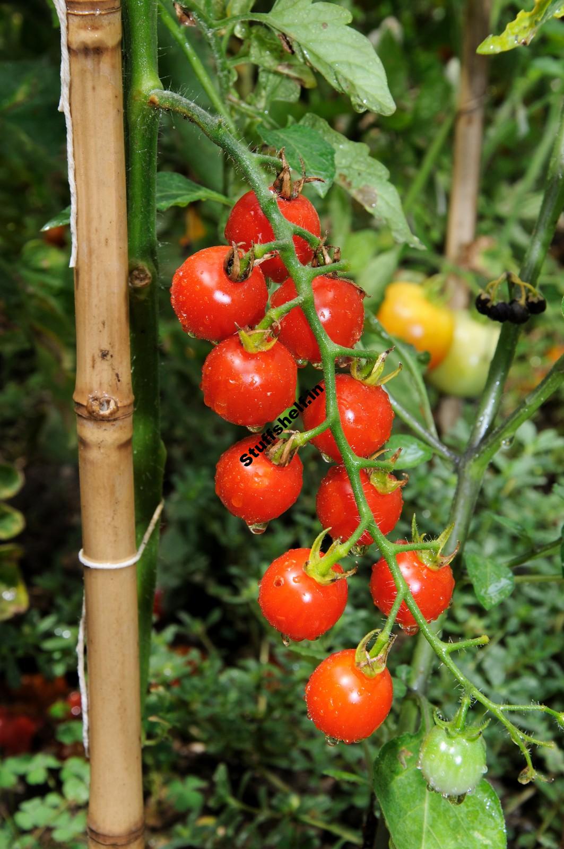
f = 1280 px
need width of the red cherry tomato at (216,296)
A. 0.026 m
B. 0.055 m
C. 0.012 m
A. 0.026 m
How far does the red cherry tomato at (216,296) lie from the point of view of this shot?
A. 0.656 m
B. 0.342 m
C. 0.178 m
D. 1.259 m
B. 0.342 m
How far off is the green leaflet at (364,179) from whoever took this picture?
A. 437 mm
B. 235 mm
A. 437 mm
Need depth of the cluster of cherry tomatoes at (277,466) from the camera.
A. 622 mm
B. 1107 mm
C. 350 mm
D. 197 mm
C. 350 mm
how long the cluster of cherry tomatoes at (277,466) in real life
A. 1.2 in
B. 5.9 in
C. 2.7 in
B. 5.9 in
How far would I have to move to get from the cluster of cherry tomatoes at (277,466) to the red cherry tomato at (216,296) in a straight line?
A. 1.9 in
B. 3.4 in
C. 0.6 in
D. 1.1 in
A. 1.9 in
